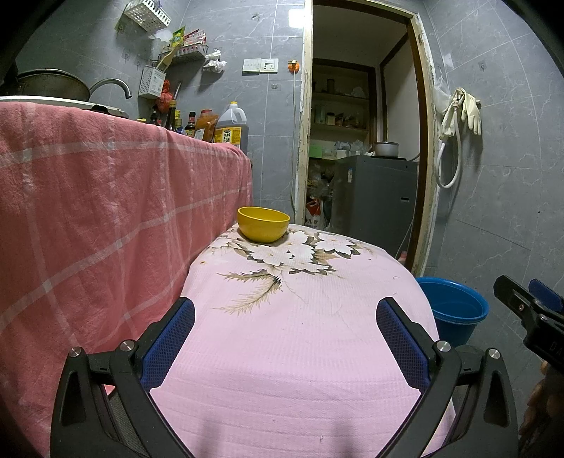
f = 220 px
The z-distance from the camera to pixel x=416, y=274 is 41.4 inches.
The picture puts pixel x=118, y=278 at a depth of 7.4 inches.
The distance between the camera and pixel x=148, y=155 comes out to 8.5 inches.
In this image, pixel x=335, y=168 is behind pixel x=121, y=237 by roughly 58.3 inches.
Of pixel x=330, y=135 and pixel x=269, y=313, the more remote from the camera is pixel x=330, y=135.
